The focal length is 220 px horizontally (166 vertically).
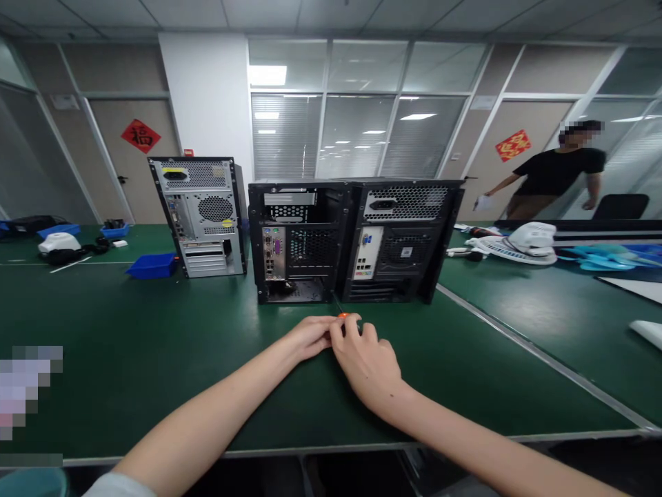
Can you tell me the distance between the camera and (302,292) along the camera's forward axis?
1.853ft

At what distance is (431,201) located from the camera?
0.45 meters

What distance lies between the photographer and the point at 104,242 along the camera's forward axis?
2.341 feet

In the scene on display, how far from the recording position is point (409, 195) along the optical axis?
0.43m

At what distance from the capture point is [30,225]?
0.76 metres

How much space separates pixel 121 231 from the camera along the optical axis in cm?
88.1

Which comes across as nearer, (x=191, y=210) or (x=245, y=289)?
(x=191, y=210)

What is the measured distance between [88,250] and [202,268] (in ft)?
1.97

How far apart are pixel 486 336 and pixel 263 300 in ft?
1.48

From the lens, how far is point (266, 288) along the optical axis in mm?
471

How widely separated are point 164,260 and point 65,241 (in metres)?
0.59

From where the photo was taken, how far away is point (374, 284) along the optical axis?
1.742 feet

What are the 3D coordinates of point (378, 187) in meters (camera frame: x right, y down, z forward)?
(0.074, -0.136, 0.403)

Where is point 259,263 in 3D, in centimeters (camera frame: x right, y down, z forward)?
(-14.7, 4.2, 42.1)

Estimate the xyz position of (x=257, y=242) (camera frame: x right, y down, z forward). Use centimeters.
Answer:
(-14.1, -1.6, 39.4)

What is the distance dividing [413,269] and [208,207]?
50.5 centimetres

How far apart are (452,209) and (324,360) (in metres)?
0.41

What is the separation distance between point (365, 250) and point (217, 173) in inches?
15.65

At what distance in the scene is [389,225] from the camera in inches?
17.83
